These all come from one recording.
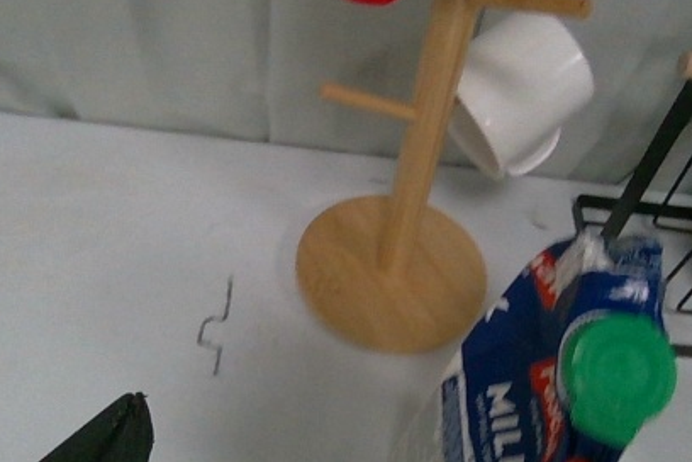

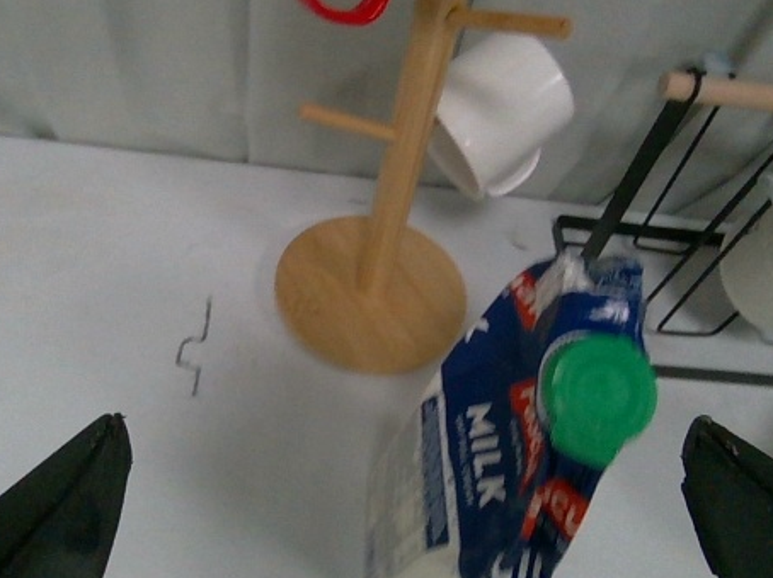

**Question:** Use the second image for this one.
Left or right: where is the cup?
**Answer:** right

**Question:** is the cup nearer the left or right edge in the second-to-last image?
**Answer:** right

